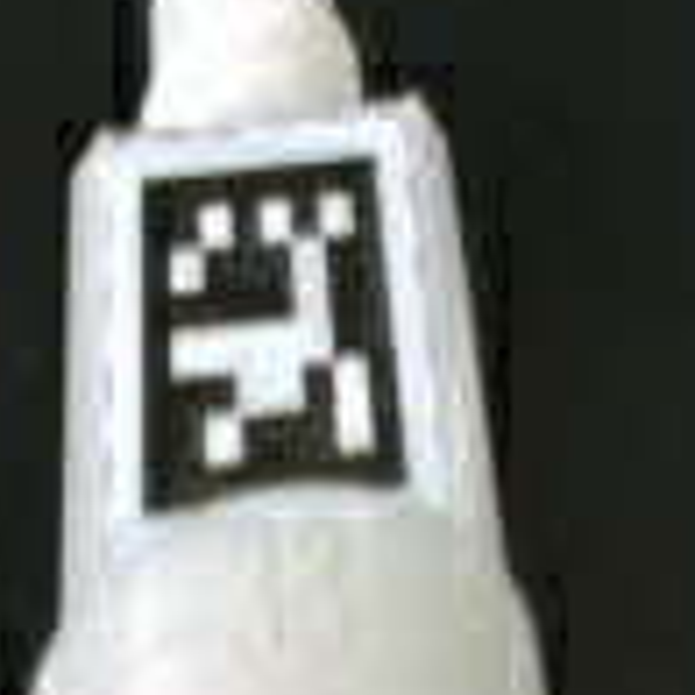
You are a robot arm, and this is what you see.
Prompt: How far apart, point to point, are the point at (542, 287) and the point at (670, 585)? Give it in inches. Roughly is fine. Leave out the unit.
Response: 1

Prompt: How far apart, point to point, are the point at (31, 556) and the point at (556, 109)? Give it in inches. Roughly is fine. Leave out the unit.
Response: 3

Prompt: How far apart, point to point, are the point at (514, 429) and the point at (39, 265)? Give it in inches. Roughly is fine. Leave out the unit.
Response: 2

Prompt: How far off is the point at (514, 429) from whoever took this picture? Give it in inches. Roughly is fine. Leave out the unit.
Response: 5

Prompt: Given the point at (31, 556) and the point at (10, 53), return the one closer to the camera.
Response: point at (31, 556)

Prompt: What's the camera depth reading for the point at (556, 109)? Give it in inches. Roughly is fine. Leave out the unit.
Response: 6

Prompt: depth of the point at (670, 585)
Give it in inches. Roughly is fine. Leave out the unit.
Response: 5

